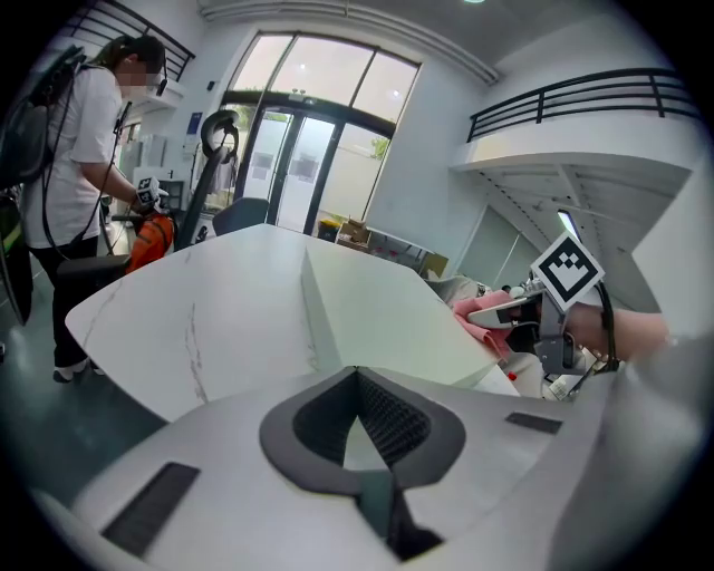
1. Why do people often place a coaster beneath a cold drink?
A coaster protects the table surface from moisture that condenses on the outside of the glass.
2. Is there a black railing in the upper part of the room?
Yes, there is.
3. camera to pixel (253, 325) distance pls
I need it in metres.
Around 0.19 m.
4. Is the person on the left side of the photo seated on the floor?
No, the person is standing.
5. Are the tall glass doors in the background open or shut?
The tall glass doors appear to be shut.
